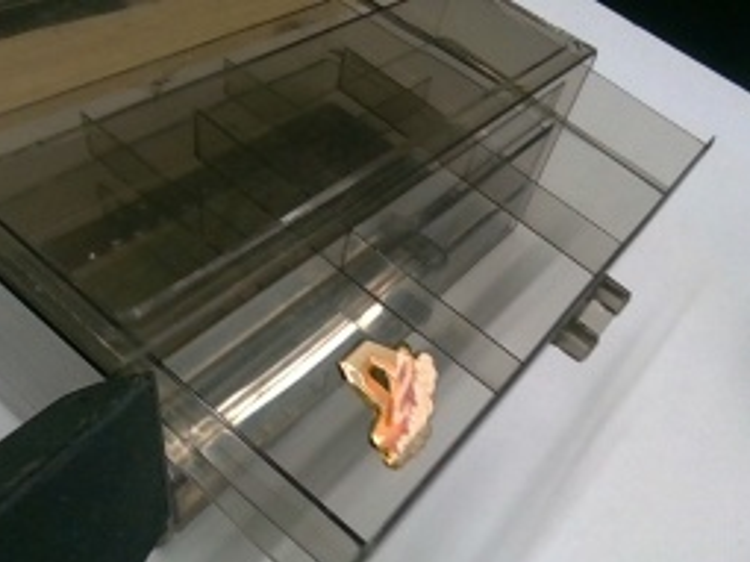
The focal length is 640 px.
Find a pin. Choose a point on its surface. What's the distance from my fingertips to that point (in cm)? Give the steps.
Where the fingertips would meet: at (475, 395), depth ≈ 11.4 cm
Pin: at (392, 375), depth ≈ 17.3 cm
Ahead = object depth - fingertip depth = 17.3 - 11.4 = 5.9 cm
Right of the fingertips ≈ -1.7 cm
Down from the fingertips ≈ -0.2 cm
Straight-line distance = √(ahead² + right² + down²) = √(5.9² + (-1.7)² + (-0.2)²) = 6.1 cm
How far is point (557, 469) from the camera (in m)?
0.27
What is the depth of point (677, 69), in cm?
50.6
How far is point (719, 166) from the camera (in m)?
0.44
